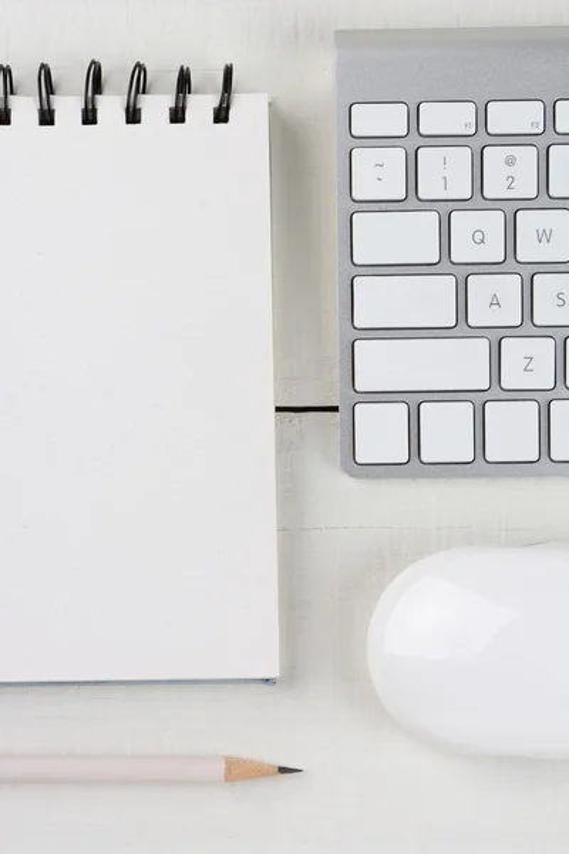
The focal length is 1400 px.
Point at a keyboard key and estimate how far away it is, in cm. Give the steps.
Location: (421, 365)
Endpoints: (354, 366), (488, 363)
Span in the image = sqrt((488 - 354)^2 + (366 - 363)^2) = 134 px
True span ≈ 3.9 cm
Depth = focal length * true span / span in the image = 1400 * 3.9 / 134 = 40.7 cm
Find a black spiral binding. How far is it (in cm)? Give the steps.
Location: (131, 94)
Endpoints: (0, 94), (231, 97)
Span in the image = sqrt((231 - 0)^2 + (97 - 94)^2) = 231 px
True span ≈ 6.7 cm
Depth = focal length * true span / span in the image = 1400 * 6.7 / 231 = 40.6 cm
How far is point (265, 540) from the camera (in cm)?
41.3
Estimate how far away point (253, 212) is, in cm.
41.0
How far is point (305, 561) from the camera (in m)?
0.422
